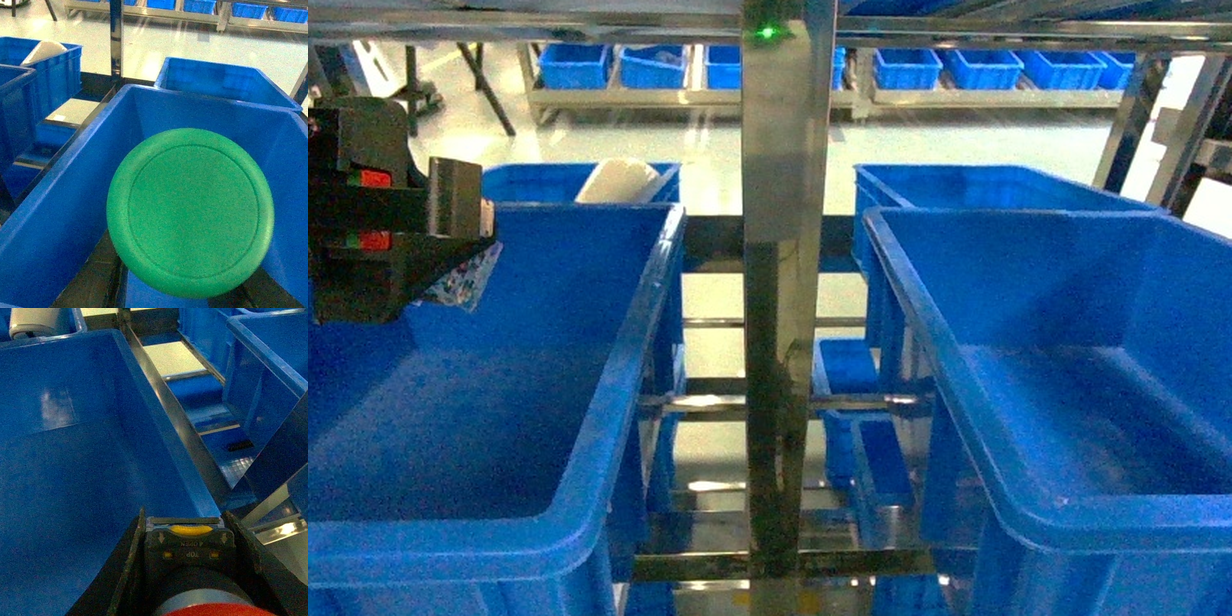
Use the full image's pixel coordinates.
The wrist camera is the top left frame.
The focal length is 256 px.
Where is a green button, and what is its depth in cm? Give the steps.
Location: (190, 212)
Opposite edges: (106, 213), (274, 213)
Size in pixels = 274 - 106 = 168 px
True size ≈ 4.2 cm
Distance from the camera = focal length · true size / size in pixels = 256 · 4.2 / 168 = 6.4 cm
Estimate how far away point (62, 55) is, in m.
0.80
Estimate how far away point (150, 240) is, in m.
0.06
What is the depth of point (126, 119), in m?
0.52
